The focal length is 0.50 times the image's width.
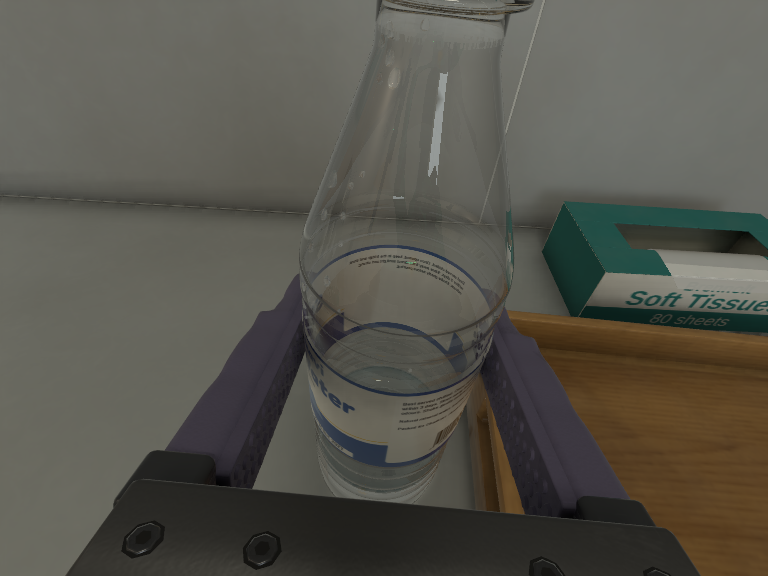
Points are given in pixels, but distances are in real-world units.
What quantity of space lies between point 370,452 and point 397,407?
3.2cm

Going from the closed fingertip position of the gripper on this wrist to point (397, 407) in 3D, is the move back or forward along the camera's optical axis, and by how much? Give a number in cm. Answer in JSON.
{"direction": "back", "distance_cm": 5.5}

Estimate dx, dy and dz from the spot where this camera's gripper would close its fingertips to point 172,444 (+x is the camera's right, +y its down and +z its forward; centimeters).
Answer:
(-4.6, 2.6, -9.1)

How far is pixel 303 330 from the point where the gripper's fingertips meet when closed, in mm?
53

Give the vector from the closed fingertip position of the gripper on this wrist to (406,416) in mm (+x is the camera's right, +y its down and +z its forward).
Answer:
(2, 33, -52)

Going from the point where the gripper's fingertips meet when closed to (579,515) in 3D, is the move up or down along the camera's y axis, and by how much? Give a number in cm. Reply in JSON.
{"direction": "down", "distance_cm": 3.7}

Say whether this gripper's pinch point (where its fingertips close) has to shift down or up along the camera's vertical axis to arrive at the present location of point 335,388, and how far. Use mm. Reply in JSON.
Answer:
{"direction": "down", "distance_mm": 25}

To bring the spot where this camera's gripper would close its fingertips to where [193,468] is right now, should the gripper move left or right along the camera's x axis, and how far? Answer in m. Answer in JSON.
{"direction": "left", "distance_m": 0.038}

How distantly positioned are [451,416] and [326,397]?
1.62 inches

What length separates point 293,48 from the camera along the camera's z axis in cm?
38.3

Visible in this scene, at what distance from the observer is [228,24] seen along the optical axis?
36.9 centimetres

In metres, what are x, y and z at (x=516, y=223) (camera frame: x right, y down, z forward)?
(0.175, -0.085, 0.526)

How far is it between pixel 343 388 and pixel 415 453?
4.3cm

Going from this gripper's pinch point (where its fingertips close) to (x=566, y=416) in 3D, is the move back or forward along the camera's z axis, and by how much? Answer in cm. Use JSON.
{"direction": "back", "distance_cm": 7.3}

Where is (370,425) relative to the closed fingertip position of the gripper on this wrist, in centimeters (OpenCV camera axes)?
(-0.9, 3.8, -4.6)

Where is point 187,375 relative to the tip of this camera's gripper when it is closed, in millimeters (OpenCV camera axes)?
(-169, 69, 165)

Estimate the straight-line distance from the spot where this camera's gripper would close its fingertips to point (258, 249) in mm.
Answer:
328

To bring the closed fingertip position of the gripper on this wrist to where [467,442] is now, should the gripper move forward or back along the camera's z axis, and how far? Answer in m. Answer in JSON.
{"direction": "forward", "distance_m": 0.141}

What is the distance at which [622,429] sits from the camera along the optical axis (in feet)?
1.041

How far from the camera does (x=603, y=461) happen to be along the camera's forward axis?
0.084m
